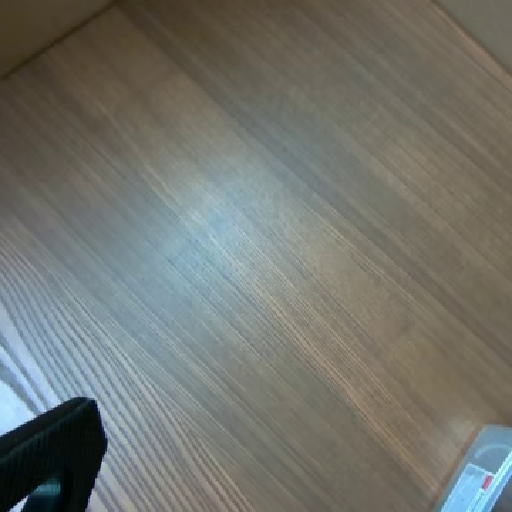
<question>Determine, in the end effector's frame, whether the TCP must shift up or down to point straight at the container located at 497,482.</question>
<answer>down</answer>
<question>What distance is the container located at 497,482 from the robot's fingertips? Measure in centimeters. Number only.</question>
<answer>30.9</answer>
